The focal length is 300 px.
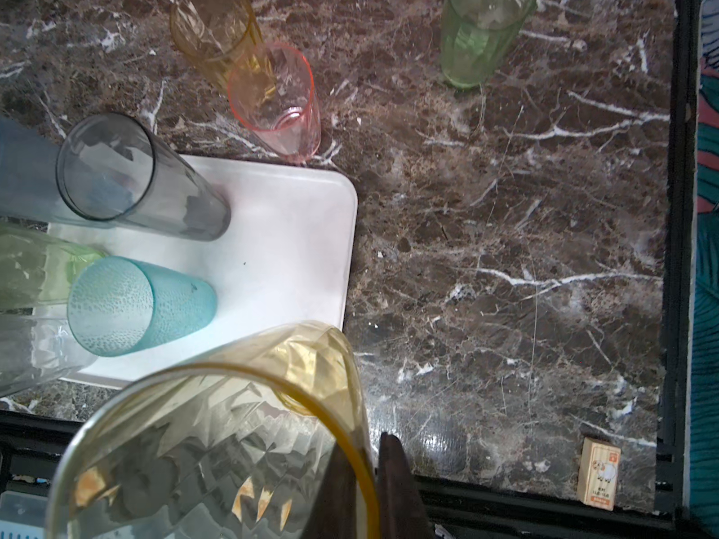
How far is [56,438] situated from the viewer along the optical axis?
37.5 centimetres

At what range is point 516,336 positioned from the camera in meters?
0.341

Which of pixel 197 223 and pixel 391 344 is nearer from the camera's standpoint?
pixel 197 223

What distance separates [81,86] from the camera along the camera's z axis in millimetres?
412

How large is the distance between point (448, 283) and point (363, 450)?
0.944ft

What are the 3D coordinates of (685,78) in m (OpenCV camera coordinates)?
(0.400, -0.218, 0.370)

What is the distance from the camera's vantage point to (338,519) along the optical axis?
0.061 m

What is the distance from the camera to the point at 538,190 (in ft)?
1.160

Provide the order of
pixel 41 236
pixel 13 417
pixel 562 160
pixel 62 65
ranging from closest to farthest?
pixel 41 236, pixel 562 160, pixel 13 417, pixel 62 65

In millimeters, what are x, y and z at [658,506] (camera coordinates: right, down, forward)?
(330, 244, 322)

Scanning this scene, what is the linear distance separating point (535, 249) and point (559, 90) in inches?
7.13

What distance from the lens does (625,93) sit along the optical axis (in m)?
0.355

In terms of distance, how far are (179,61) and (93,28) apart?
0.132m

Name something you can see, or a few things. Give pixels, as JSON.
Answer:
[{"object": "tall yellow glass", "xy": [215, 434]}]

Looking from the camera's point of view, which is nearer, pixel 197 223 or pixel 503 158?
pixel 197 223

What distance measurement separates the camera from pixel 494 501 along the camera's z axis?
32.6 cm

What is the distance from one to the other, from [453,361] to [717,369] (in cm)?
30.0

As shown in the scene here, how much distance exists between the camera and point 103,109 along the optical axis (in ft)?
1.336
